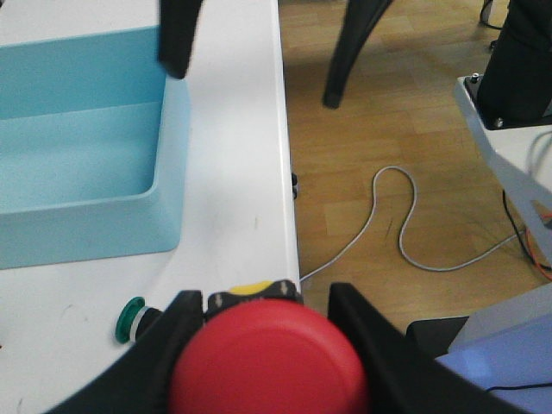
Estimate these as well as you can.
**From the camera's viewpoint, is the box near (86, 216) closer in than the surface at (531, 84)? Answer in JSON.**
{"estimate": true}

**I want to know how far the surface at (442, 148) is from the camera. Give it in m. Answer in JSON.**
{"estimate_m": 1.411}

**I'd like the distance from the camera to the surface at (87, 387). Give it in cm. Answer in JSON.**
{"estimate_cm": 6.5}

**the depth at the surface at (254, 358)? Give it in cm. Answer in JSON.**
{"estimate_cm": 7.4}

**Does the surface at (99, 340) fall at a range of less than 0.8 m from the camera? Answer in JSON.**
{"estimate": true}

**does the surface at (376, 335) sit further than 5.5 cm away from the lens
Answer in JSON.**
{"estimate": true}

